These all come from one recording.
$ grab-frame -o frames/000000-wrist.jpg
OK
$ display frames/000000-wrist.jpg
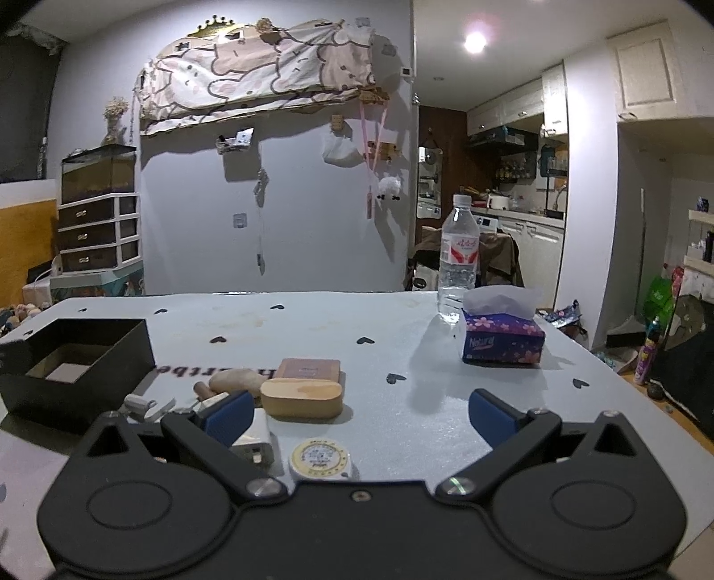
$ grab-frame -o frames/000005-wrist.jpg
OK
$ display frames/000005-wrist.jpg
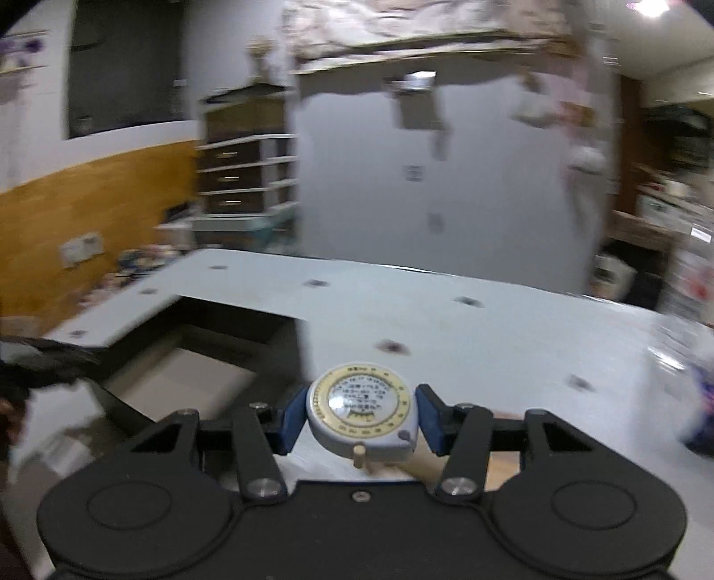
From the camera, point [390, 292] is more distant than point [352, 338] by 111mm.
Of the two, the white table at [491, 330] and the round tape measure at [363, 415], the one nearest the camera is the round tape measure.
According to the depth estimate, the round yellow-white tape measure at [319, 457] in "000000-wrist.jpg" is 249mm from the camera.
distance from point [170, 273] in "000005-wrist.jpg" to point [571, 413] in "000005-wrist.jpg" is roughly 767mm
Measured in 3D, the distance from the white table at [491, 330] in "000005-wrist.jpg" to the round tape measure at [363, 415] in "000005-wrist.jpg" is 353mm.
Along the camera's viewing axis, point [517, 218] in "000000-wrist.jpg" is 2198mm out.
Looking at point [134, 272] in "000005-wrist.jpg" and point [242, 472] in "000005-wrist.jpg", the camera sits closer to point [242, 472] in "000005-wrist.jpg".
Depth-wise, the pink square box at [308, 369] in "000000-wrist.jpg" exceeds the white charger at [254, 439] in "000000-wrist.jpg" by 138mm.
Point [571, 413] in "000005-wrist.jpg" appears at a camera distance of 280mm.
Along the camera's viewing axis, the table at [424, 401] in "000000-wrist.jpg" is 358mm out.
